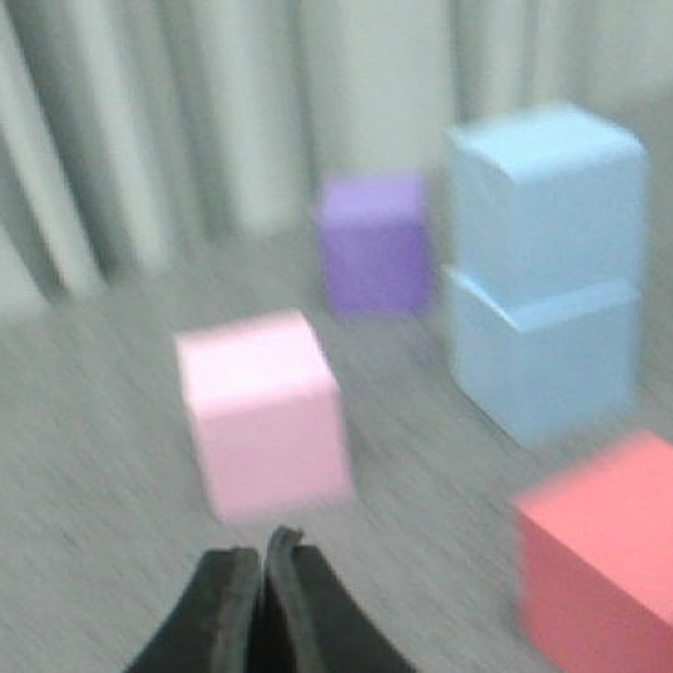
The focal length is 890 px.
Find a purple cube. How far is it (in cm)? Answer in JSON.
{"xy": [370, 218], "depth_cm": 50.3}
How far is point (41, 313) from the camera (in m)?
0.616
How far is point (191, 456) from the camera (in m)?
0.451
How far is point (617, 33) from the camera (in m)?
0.763
